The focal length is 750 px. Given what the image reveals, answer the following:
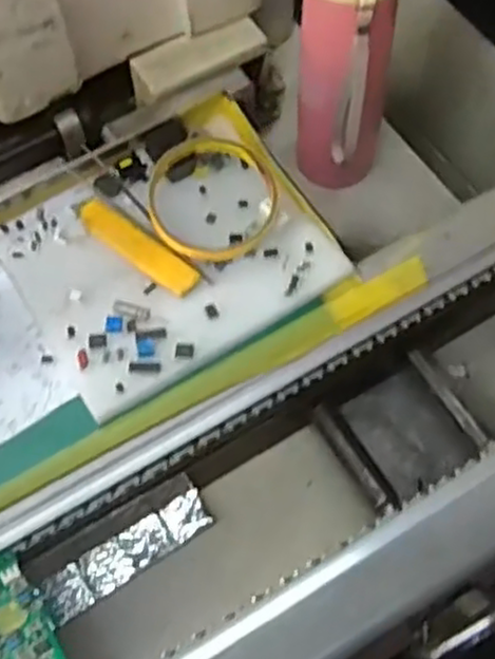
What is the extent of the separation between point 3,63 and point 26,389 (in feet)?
0.869

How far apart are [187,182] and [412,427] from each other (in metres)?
0.245

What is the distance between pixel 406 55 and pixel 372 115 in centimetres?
22.2

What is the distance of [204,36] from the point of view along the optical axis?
650 millimetres

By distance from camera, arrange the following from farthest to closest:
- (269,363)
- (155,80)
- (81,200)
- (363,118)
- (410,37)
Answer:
1. (410,37)
2. (155,80)
3. (363,118)
4. (81,200)
5. (269,363)

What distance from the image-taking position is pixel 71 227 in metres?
0.503

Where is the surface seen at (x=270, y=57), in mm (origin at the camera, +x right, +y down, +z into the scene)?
(21, -254, 717)

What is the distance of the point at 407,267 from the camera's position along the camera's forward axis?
49.6 centimetres

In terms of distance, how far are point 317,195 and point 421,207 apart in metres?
0.091

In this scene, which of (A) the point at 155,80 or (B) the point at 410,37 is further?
(B) the point at 410,37

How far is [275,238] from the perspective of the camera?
491mm

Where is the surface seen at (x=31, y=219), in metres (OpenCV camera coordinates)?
(-0.145, -0.074, 0.503)

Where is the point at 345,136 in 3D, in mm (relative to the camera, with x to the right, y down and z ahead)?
(75, -147, 585)

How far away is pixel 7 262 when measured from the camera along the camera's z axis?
50.0 cm

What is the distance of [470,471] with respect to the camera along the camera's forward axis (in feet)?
1.449

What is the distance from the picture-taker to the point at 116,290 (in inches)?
18.92

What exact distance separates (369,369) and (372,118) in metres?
0.193

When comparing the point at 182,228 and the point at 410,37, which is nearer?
the point at 182,228

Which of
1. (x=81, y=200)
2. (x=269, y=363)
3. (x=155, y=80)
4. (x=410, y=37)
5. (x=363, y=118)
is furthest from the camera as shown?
(x=410, y=37)

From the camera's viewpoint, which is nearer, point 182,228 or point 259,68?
point 182,228

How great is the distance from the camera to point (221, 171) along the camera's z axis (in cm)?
52.3

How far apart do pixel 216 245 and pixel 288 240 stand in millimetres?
47

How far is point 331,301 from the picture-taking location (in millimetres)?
485
